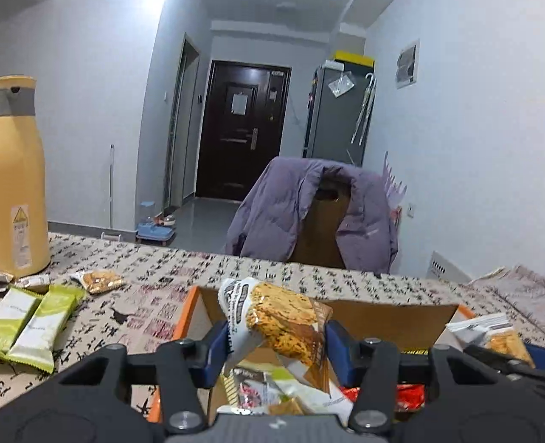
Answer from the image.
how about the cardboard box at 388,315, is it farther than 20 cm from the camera Yep
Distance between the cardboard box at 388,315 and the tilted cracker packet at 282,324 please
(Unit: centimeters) About 25.0 cm
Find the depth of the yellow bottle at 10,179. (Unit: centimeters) About 34.0 cm
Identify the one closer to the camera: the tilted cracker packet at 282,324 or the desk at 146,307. The tilted cracker packet
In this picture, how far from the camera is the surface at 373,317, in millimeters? About 340 mm
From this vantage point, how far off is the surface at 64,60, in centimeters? About 218.3 cm
